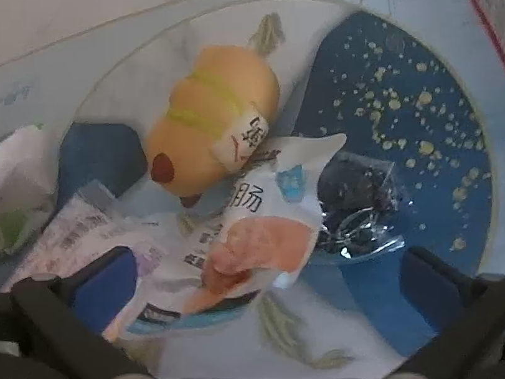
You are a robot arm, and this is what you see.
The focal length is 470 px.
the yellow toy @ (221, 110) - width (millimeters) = 45
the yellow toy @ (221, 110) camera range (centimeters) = 19.7
